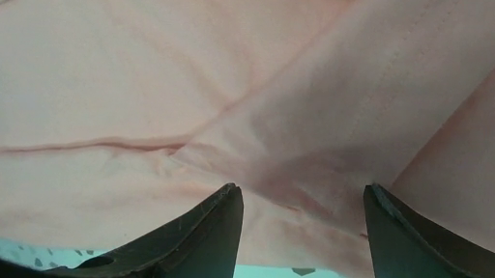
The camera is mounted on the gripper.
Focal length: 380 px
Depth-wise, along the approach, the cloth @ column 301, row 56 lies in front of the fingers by 36 millimeters.
